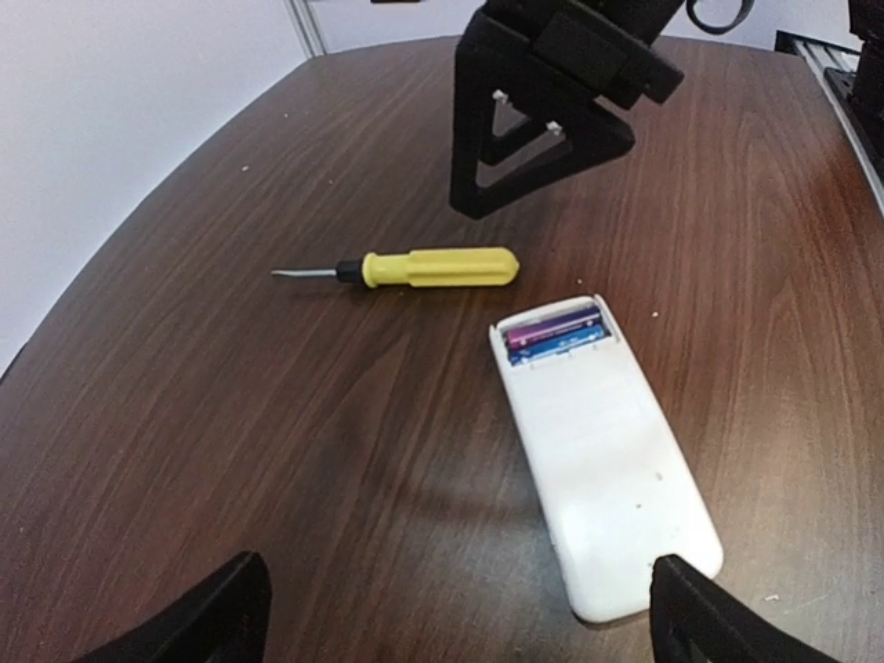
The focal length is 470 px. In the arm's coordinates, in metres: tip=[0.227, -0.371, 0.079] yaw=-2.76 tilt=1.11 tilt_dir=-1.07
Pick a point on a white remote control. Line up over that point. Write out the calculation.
White remote control: pixel (622, 500)
Going straight down, the gripper lands at: (500, 613)
Gap right in the picture ≈ 0.045 m
Gap up in the picture ≈ 0.032 m
Picture right, in the arm's axes = (cos(yaw), sin(yaw)) = (cos(-2.76), sin(-2.76)) = (-0.928, -0.372)
Picture up, in the arm's axes = (-sin(yaw), cos(yaw)) = (0.372, -0.928)
Move = gap right × picture right + gap up × picture up = 0.045 × (-0.928, -0.372) + 0.032 × (0.372, -0.928) = (-0.030, -0.046) m
New position = tip + move = (0.227, -0.371) + (-0.030, -0.046) = (0.197, -0.417) m
Distance to move = √((-0.030)² + (-0.046)²) = 0.055 m
Lined up before the move (within 0.02 m)? 0.055 ≥ 0.02, so no
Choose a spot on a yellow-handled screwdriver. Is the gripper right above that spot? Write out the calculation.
Yellow-handled screwdriver: pixel (437, 268)
Going straight down, the gripper lands at: (500, 613)
Gap right in the picture ≈ -0.023 m
Gap up in the picture ≈ 0.160 m
Picture right, in the arm's axes = (cos(yaw), sin(yaw)) = (cos(-2.76), sin(-2.76)) = (-0.928, -0.372)
Picture up, in the arm's axes = (-sin(yaw), cos(yaw)) = (0.372, -0.928)
Move = gap right × picture right + gap up × picture up = -0.023 × (-0.928, -0.372) + 0.160 × (0.372, -0.928) = (0.081, -0.140) m
New position = tip + move = (0.227, -0.371) + (0.081, -0.140) = (0.308, -0.511) m
Distance to move = √(0.081² + (-0.140)²) = 0.162 m
Lined up (within 0.02 m)? 0.162 ≥ 0.02, so no
